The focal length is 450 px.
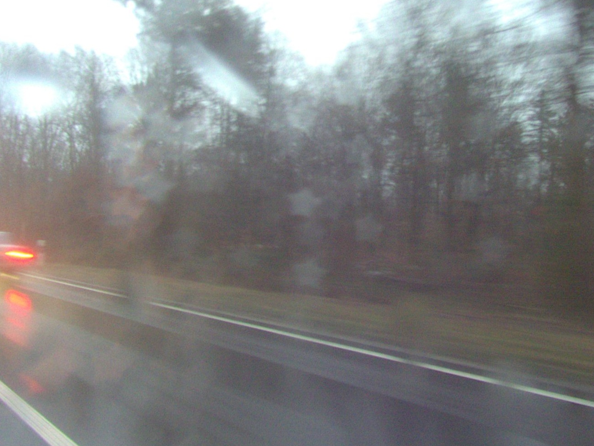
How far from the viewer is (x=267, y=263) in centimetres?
1827

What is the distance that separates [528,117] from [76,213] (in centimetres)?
2853

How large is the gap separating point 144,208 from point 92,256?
12190 millimetres

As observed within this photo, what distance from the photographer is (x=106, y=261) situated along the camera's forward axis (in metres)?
24.0

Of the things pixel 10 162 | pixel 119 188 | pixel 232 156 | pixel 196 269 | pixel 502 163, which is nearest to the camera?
pixel 502 163

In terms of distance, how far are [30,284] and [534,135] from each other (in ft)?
43.4

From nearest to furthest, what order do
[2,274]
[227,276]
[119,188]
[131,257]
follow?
1. [2,274]
2. [227,276]
3. [131,257]
4. [119,188]

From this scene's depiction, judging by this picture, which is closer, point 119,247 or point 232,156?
point 232,156

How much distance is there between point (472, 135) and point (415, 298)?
5.98 meters

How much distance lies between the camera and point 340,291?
12.7 m

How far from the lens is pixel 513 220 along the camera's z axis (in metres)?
12.6

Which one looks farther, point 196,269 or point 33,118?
point 33,118

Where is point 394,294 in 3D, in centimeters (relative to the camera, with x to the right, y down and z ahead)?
(275, 193, 1253)

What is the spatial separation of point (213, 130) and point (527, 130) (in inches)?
887

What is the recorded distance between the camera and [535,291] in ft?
32.1

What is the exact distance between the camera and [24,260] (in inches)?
472

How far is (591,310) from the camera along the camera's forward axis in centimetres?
972

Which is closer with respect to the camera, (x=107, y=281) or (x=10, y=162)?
(x=107, y=281)

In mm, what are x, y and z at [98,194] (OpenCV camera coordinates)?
(-14170, -1980, 34024)

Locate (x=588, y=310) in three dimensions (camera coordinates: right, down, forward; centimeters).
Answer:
(662, 192, 981)

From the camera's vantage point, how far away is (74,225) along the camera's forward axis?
28559mm

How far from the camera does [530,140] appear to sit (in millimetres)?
10354

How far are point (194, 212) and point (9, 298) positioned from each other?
8.43m
